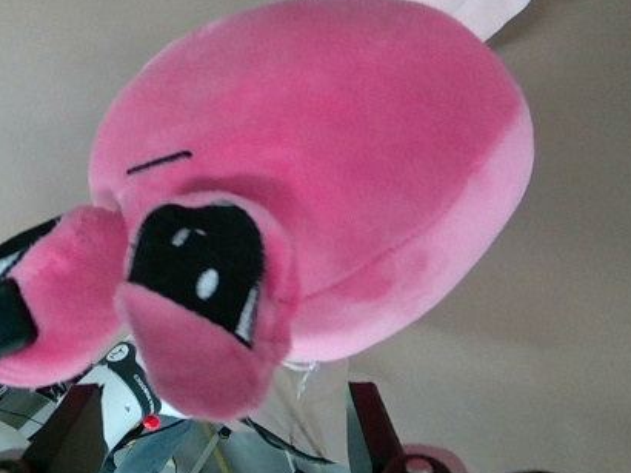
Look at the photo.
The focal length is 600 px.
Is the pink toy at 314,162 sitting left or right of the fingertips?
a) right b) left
a
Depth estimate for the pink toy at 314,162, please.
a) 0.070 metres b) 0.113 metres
b
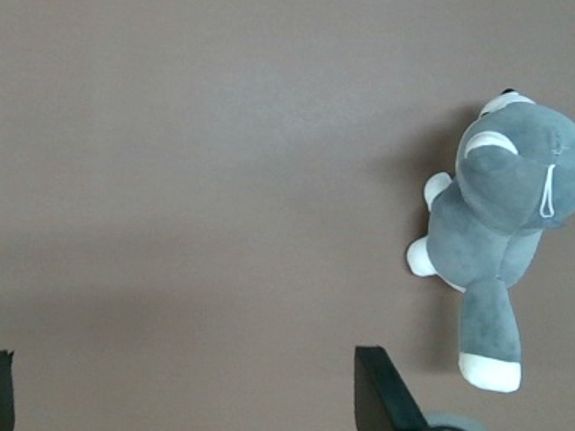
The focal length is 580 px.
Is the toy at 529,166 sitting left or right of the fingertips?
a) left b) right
b
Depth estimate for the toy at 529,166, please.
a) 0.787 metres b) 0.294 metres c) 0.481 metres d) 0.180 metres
c
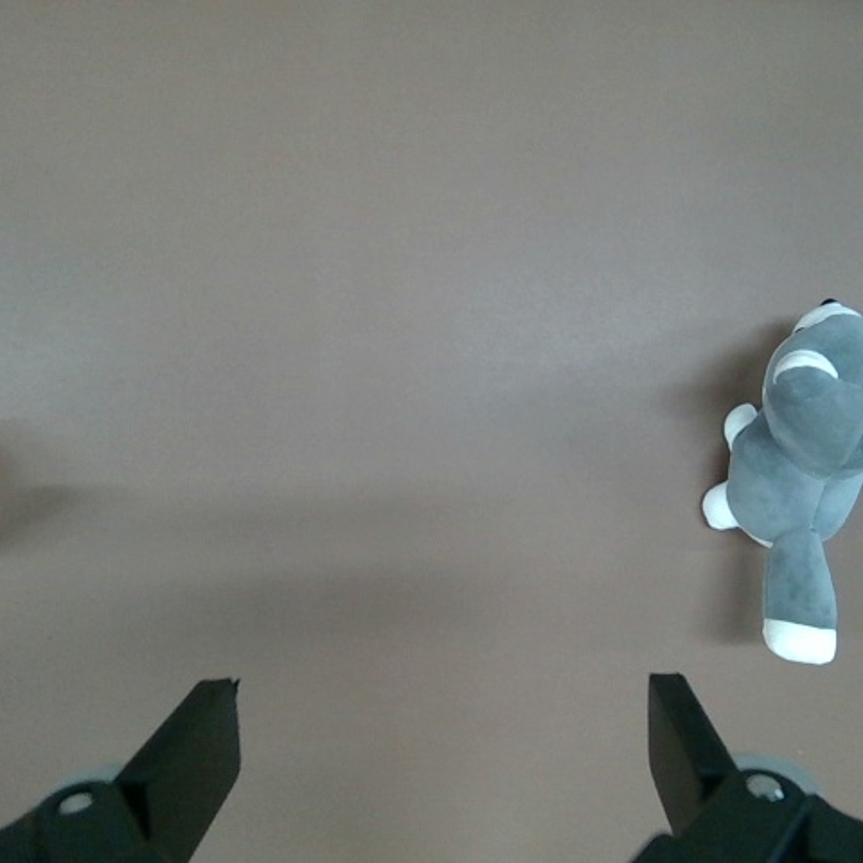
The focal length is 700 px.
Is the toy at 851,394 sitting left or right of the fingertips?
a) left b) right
b
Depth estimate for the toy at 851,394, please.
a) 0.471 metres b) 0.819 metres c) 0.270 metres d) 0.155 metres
a
